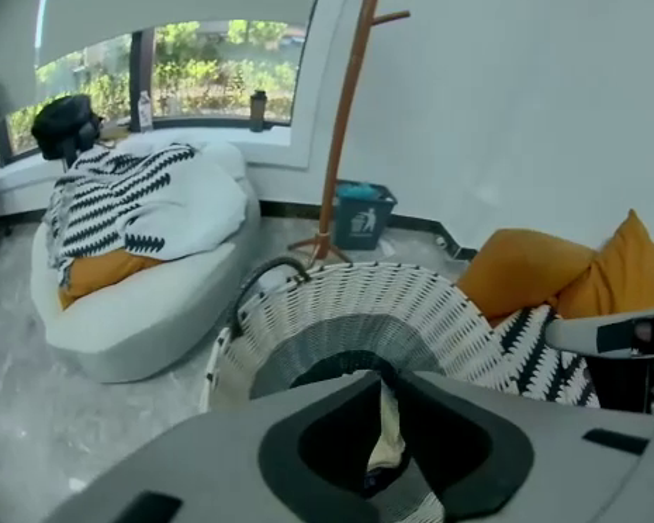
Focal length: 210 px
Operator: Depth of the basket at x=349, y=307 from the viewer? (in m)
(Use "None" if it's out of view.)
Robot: 0.400 m
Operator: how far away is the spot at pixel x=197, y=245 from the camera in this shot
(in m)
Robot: 0.512 m
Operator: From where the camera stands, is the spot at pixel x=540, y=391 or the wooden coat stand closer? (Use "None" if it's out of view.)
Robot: The spot at pixel x=540, y=391
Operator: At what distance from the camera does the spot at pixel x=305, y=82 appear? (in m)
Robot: 0.730 m
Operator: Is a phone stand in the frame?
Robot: No
